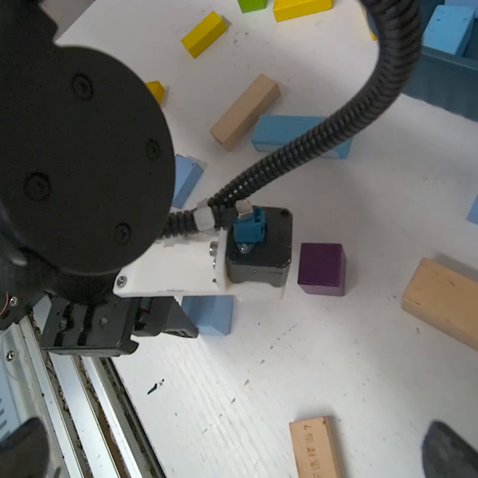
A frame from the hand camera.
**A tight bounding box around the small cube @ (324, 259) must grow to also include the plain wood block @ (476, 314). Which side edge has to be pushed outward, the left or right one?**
Right

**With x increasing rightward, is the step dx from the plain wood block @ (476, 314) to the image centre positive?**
No

